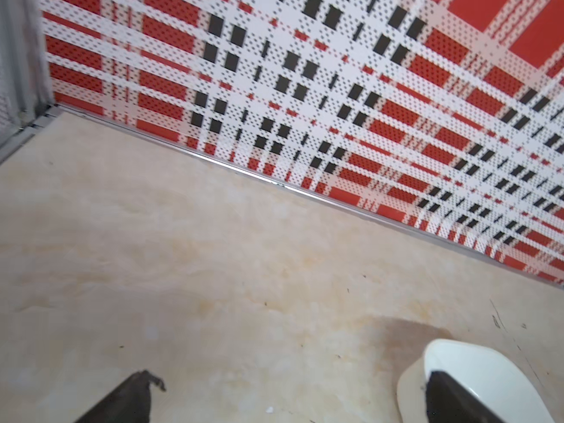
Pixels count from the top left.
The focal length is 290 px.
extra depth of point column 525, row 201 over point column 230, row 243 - 0.207 m
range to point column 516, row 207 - 0.598 m
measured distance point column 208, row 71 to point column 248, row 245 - 0.257 m
